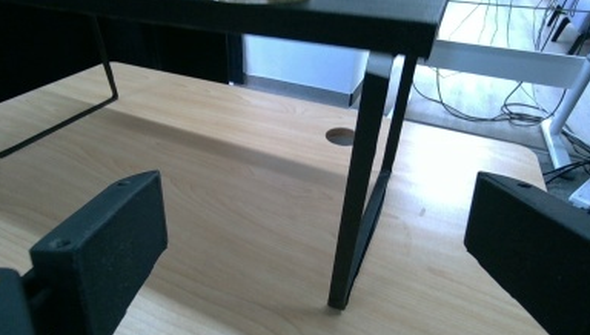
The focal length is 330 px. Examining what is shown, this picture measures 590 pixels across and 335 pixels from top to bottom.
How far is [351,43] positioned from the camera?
156 millimetres

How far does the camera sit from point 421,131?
49.6 centimetres

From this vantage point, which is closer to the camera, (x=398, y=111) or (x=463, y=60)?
(x=398, y=111)

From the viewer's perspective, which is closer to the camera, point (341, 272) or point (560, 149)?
point (341, 272)

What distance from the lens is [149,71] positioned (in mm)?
659

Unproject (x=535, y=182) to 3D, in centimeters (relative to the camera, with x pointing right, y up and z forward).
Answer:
(28.8, -1.7, 40.6)

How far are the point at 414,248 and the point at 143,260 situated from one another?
28.7 centimetres

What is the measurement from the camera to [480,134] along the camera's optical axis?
5.531 ft

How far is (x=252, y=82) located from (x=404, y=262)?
1.89m

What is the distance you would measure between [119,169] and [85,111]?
187 mm

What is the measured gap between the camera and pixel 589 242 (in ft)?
0.21

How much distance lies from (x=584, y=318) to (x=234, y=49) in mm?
1824

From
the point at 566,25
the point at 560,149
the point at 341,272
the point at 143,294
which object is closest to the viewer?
the point at 341,272

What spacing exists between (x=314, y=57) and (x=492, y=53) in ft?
2.85

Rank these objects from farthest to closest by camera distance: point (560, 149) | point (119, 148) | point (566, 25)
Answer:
point (566, 25)
point (560, 149)
point (119, 148)

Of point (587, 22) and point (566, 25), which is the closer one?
point (587, 22)

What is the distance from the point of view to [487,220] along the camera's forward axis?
8.9 cm

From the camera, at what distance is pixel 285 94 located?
193.8cm

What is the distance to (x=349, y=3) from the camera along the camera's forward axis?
0.17 metres

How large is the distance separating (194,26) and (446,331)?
0.28 meters

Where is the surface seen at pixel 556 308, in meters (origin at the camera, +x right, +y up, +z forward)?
(0.054, -0.029, 0.071)

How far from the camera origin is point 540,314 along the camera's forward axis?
0.245ft

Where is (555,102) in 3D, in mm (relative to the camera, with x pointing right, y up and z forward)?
(1537, 386, 2005)
